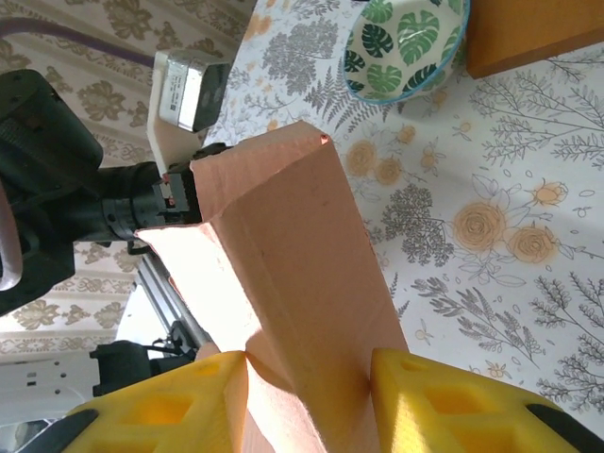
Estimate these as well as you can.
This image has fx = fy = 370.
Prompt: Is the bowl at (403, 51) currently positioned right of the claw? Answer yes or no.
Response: Yes.

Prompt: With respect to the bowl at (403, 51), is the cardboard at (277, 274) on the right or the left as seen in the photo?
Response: Left.

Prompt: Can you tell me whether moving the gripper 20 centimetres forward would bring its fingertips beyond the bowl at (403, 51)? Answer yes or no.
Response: No.

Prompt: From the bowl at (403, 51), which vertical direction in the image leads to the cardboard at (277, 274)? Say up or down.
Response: Down.

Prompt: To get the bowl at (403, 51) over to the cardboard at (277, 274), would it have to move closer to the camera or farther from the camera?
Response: Closer.

